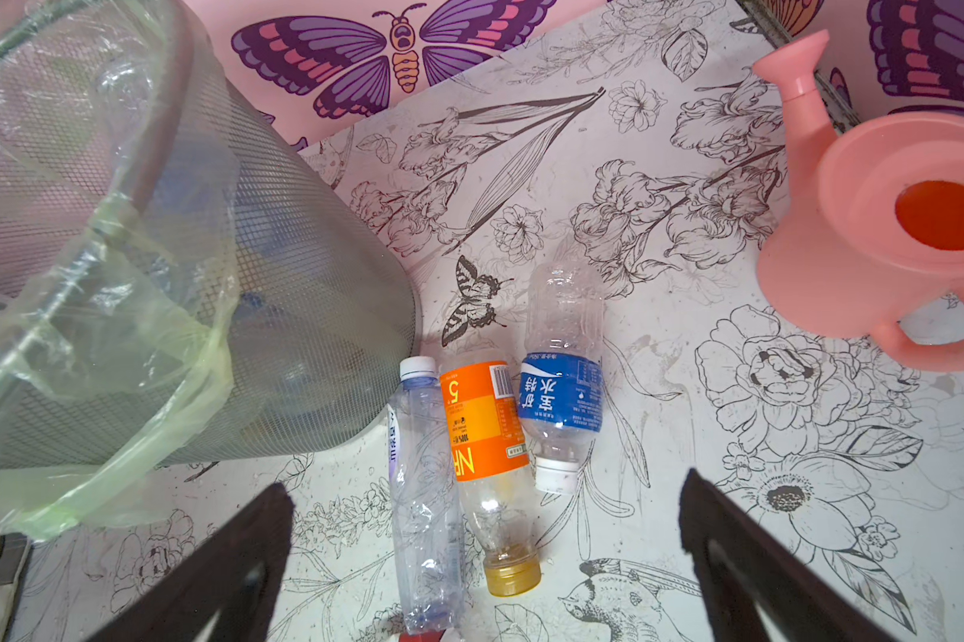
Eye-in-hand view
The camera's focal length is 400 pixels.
How should I move — left/right, up/down — so the gripper aims at the pink watering can? In metres, please. Use signs: + is right and down. Answer: (0.235, -0.029)
Left/right offset of the Pocari Sweat bottle located at column 560, row 382 with respect to the end effector? In metres, please. Positive means right. Answer: 0.053
In gripper-forward terms, how far away is the orange-label bottle located at column 485, row 431 from the tips? In metres, please. Answer: 0.158
What's the distance to the pink watering can from the camera position? In metres, please. Answer: 0.218
Work out how far the Pocari Sweat bottle located at column 560, row 382 is from the camera's viewpoint. In metres, please. Answer: 0.289
